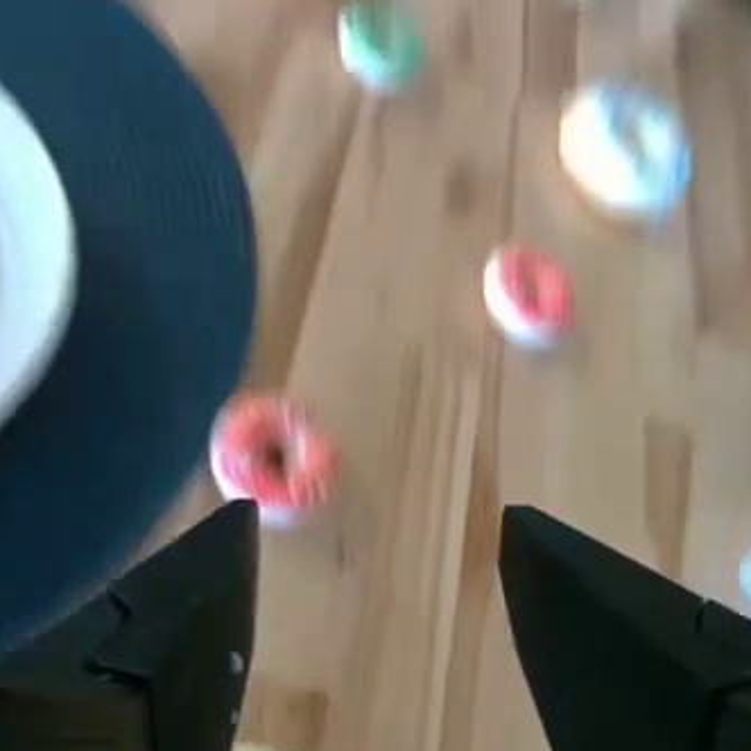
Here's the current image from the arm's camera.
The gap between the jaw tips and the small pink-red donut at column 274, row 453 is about 165 mm.
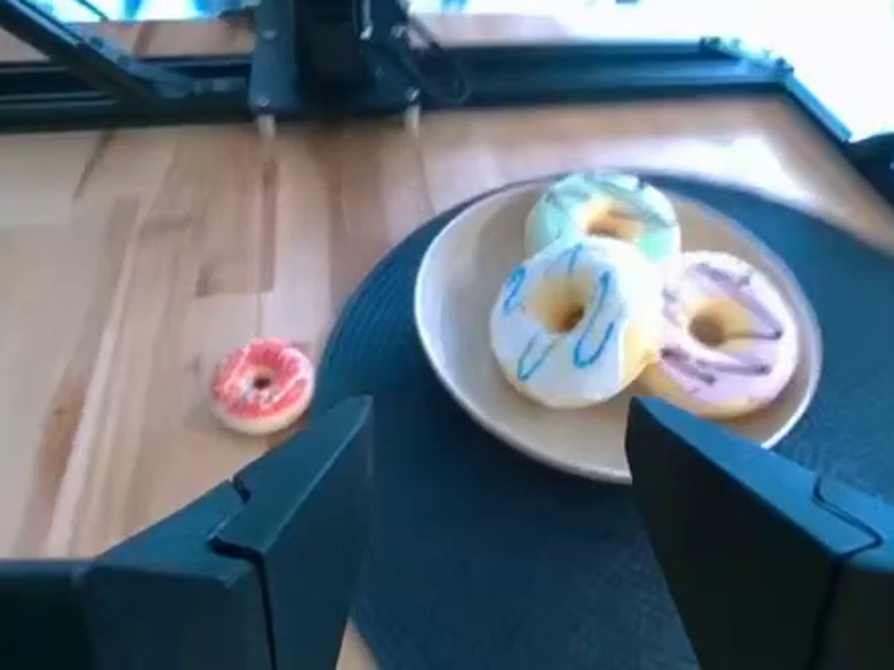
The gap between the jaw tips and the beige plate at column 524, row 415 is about 190 mm.
